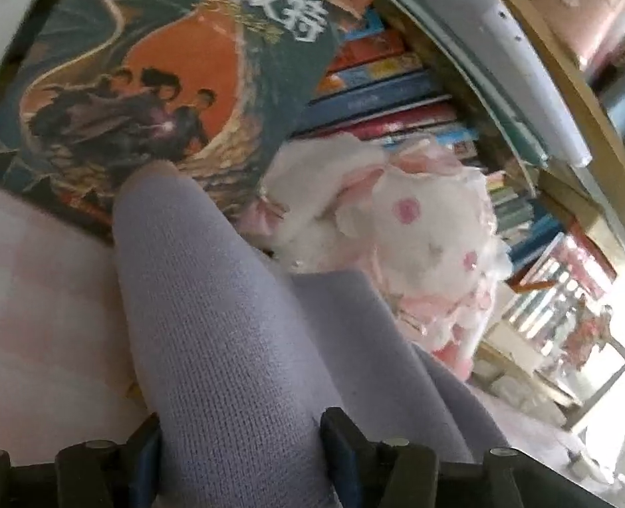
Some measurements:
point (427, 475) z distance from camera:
0.086 meters
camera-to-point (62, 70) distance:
0.248 meters
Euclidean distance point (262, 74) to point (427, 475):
0.250 meters
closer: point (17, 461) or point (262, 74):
Point (17, 461)
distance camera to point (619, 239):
0.661 meters
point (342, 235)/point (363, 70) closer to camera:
Point (342, 235)
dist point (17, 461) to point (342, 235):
0.254 meters
